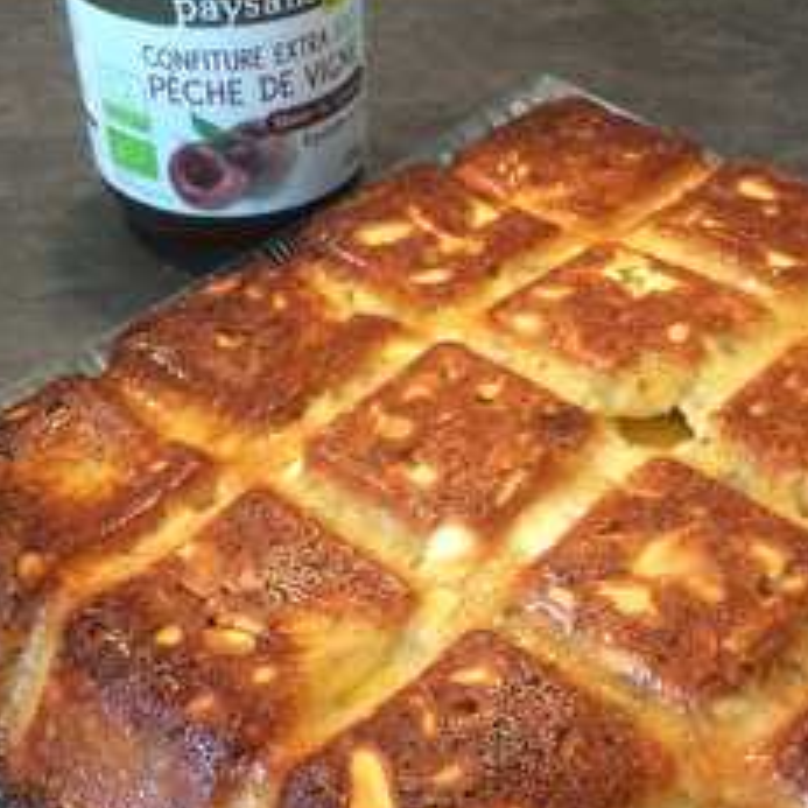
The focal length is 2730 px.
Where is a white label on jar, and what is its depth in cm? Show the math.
Pixel: (222, 82)
Edge pixels: (75, 57), (362, 103)
Size in the image = √((362 − 75)² + (103 − 57)²) = 291 px
Physical size ≈ 6.9 cm
Distance from the camera = focal length × physical size / size in the image = 2730 × 6.9 / 291 = 64.7 cm
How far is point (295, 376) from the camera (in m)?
0.594
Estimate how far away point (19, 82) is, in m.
0.811
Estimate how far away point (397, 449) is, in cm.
57.3
